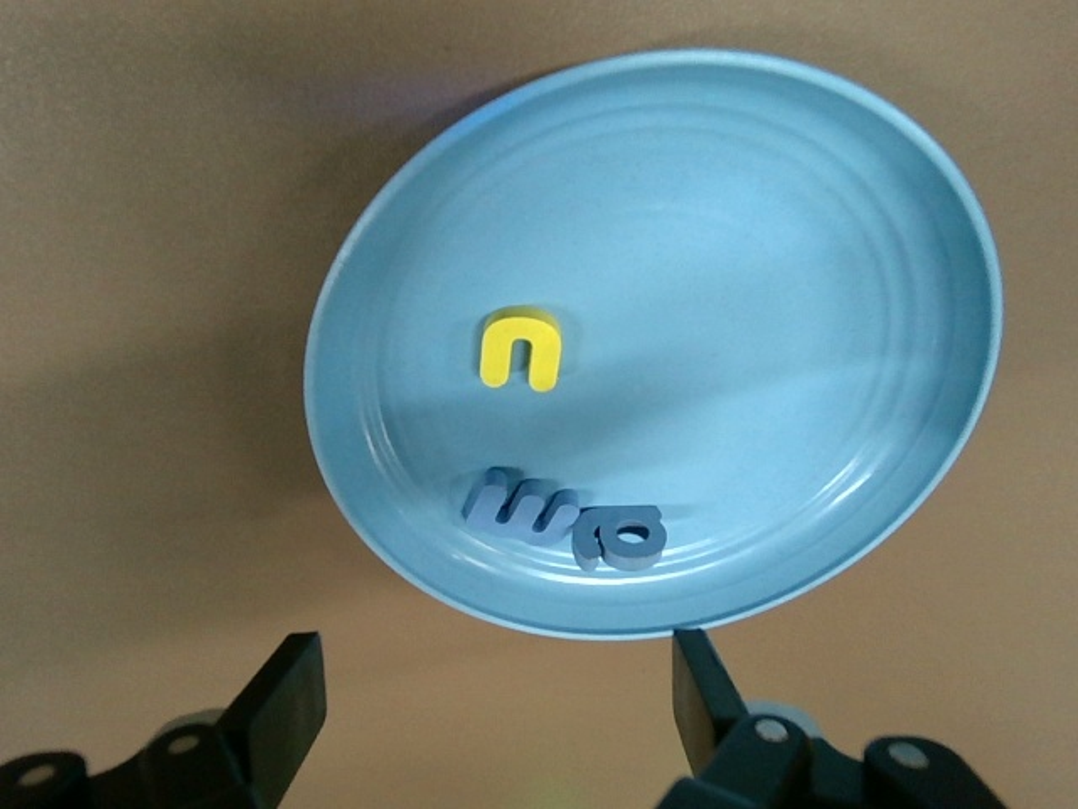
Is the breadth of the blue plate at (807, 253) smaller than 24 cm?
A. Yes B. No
A
